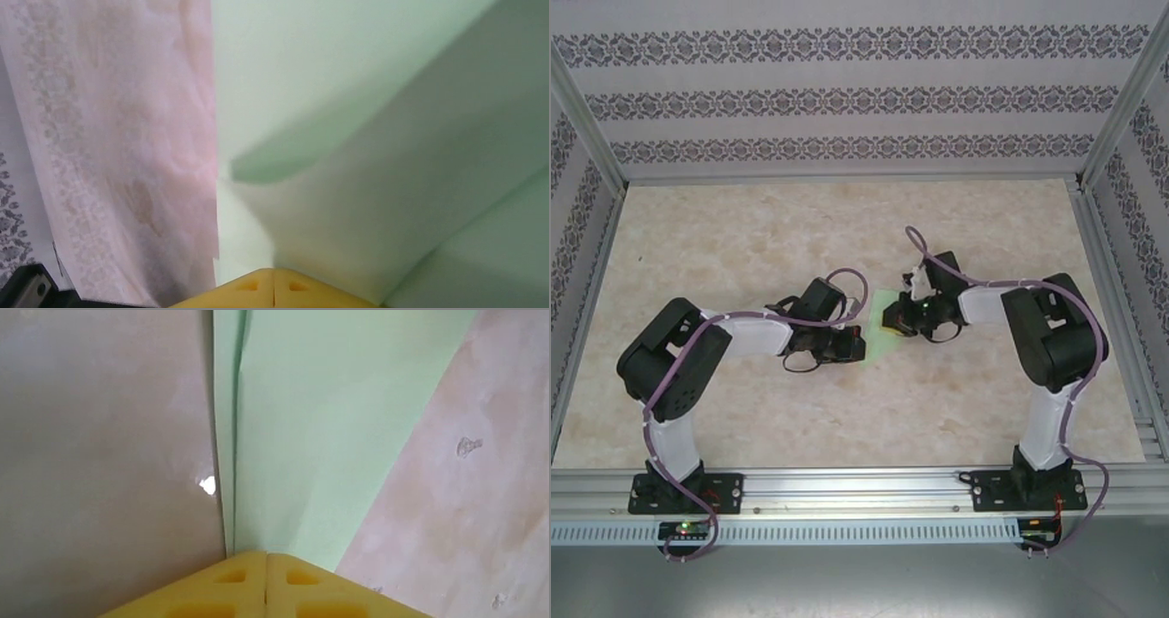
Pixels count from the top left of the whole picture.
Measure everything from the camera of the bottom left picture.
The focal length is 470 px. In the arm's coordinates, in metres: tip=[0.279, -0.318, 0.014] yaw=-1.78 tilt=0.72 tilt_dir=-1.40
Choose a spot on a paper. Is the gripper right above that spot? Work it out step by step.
Paper: pixel (341, 356)
Going straight down, the gripper lands at: (257, 573)
Offset right in the picture ≈ 0.021 m
Offset up in the picture ≈ 0.042 m
Picture right, in the arm's axes = (cos(yaw), sin(yaw)) = (cos(-1.78), sin(-1.78)) = (-0.208, -0.978)
Picture up, in the arm's axes = (-sin(yaw), cos(yaw)) = (0.978, -0.208)
Move = offset right * picture right + offset up * picture up = 0.021 * (-0.208, -0.978) + 0.042 * (0.978, -0.208) = (0.037, -0.029) m
New position = tip + move = (0.279, -0.318) + (0.037, -0.029) = (0.316, -0.347) m
Length of the move = sqrt(0.037^2 + (-0.029)^2) = 0.047 m
Lined up (within 0.02 m)? 0.047 >= 0.02, so no
